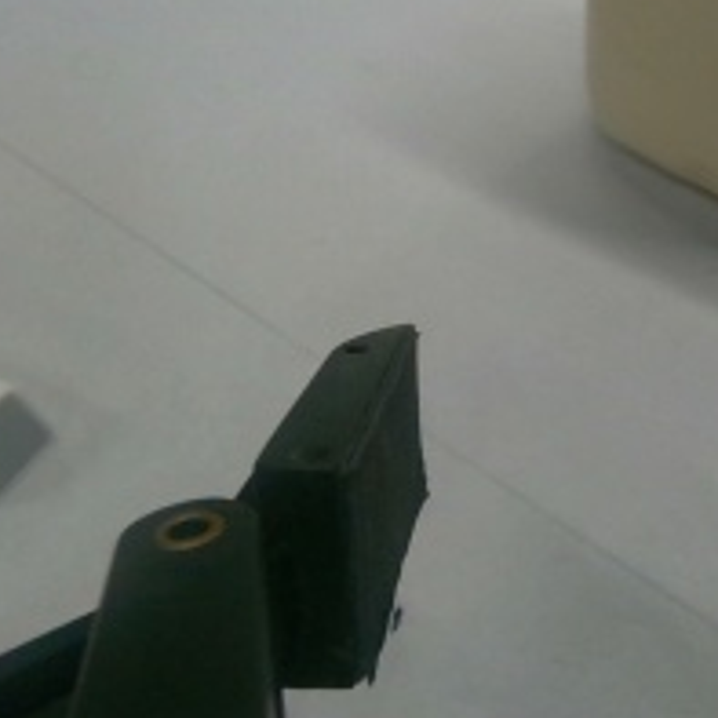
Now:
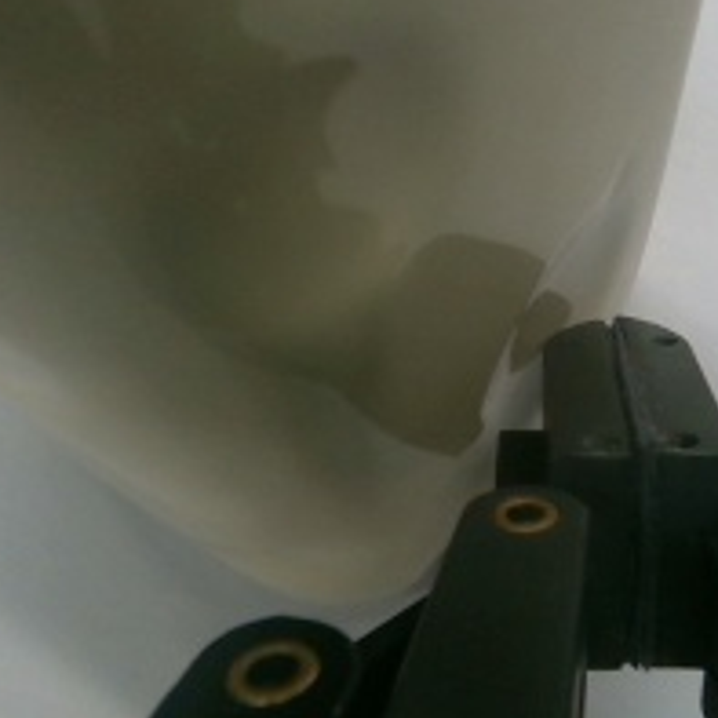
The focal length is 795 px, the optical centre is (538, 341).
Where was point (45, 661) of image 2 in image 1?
[449, 158]
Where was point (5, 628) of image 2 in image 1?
[426, 146]
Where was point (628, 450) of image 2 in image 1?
on the gripper
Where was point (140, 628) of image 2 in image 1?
[496, 149]
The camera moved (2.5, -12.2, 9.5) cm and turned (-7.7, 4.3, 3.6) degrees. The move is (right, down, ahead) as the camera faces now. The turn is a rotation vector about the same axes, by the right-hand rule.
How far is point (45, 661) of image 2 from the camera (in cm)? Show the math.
In image 1: (449, 158)
Lens distortion: small
With the camera's turn undone = (449, 158) rotated by (7.7, -4.3, -3.6) degrees = (367, 47)
Parallax in y = 47 − 661 = -614 px
Pixels from centre = 47 − 341 = -294 px
Depth = (focal length × move down − pixels from centre × move ahead) / parallax = (795 × (-12.2) − (-294) × 9.5) / (-614) = (-9699 − (-2793)) / (-614) = -6906 / (-614) = 11.2 cm
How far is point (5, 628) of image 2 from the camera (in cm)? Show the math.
In image 1: (426, 146)
Lens distortion: small
With the camera's turn undone = (426, 146) rotated by (7.7, -4.3, -3.6) degrees = (342, 34)
Parallax in y = 34 − 628 = -594 px
Pixels from centre = 34 − 341 = -307 px
Depth = (focal length × move down − pixels from centre × move ahead) / parallax = (795 × (-12.2) − (-307) × 9.5) / (-594) = (-9699 − (-2916.5)) / (-594) = -6782.5 / (-594) = 11.4 cm
